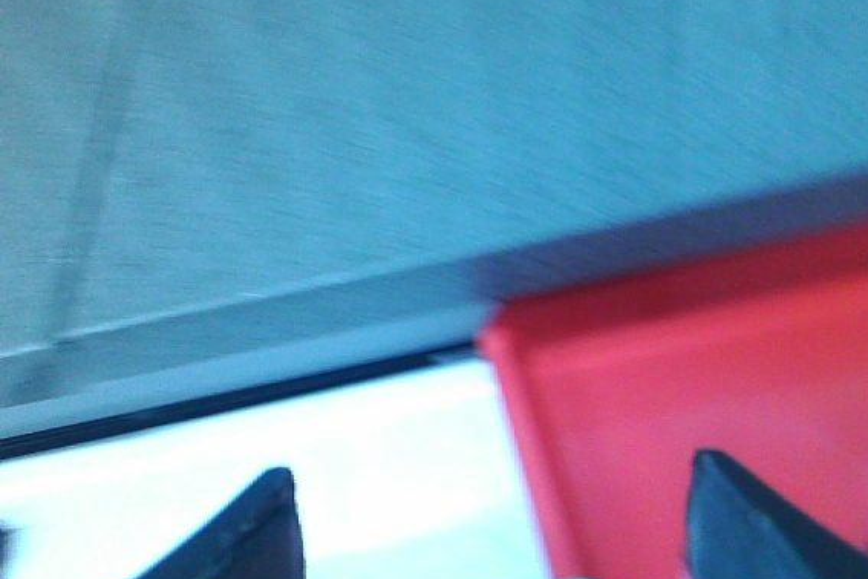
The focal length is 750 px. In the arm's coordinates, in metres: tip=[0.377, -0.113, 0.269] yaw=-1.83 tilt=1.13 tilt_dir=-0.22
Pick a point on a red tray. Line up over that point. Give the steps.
Red tray: pixel (818, 359)
Where the gripper would land: below the image
Offset right in the image ≈ 0.160 m
Offset up in the image ≈ 0.215 m
Image right, in the arm's axes = (cos(yaw), sin(yaw)) = (cos(-1.83), sin(-1.83)) = (-0.256, -0.967)
Image up, in the arm's axes = (-sin(yaw), cos(yaw)) = (0.967, -0.256)
Move = offset right × image right + offset up × image up = 0.160 × (-0.256, -0.967) + 0.215 × (0.967, -0.256) = (0.167, -0.210) m
Goal = tip + move = (0.377, -0.113) + (0.167, -0.210) = (0.544, -0.323) m
Distance to move = √(0.167² + (-0.210)²) = 0.268 m
Lined up before the move (within 0.02 m)? 0.268 ≥ 0.02, so no
